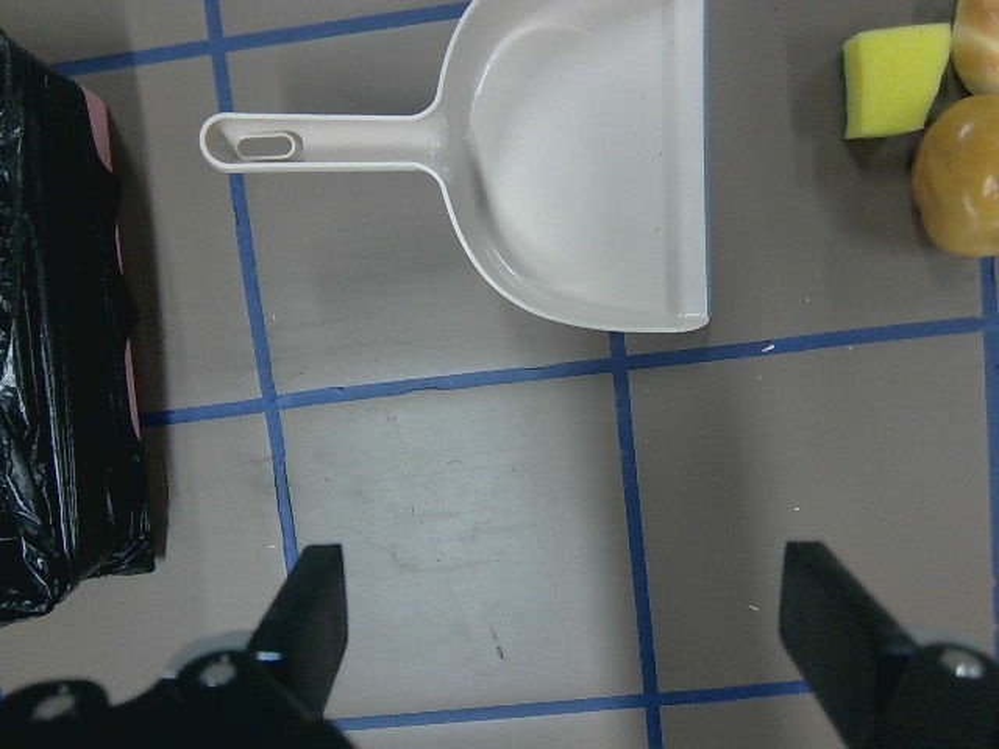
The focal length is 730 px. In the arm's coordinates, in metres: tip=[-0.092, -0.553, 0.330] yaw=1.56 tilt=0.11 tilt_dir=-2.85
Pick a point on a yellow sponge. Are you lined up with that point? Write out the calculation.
Yellow sponge: at (893, 66)
Where the gripper would land: (557, 379)
Error right in the image ≈ 0.201 m
Error up in the image ≈ 0.187 m
Image right, in the arm's axes = (cos(yaw), sin(yaw)) = (cos(1.56), sin(1.56)) = (0.011, 1.000)
Image up, in the arm's axes = (-sin(yaw), cos(yaw)) = (-1.000, 0.011)
Move = error right × image right + error up × image up = 0.201 × (0.011, 1.000) + 0.187 × (-1.000, 0.011) = (-0.185, 0.203) m
Goal = tip + move = (-0.092, -0.553) + (-0.185, 0.203) = (-0.277, -0.350) m
Length of the move = √((-0.185)² + 0.203²) = 0.275 m
Lined up (within 0.02 m)? 0.275 ≥ 0.02, so no
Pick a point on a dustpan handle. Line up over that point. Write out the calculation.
Dustpan handle: at (241, 141)
Where the gripper would land: (557, 379)
Error right in the image ≈ -0.170 m
Error up in the image ≈ 0.142 m
Image right, in the arm's axes = (cos(yaw), sin(yaw)) = (cos(1.56), sin(1.56)) = (0.011, 1.000)
Image up, in the arm's axes = (-sin(yaw), cos(yaw)) = (-1.000, 0.011)
Move = error right × image right + error up × image up = -0.170 × (0.011, 1.000) + 0.142 × (-1.000, 0.011) = (-0.144, -0.168) m
Goal = tip + move = (-0.092, -0.553) + (-0.144, -0.168) = (-0.236, -0.721) m
Length of the move = √((-0.144)² + (-0.168)²) = 0.221 m
Lined up already (within 0.02 m)? 0.221 ≥ 0.02, so no
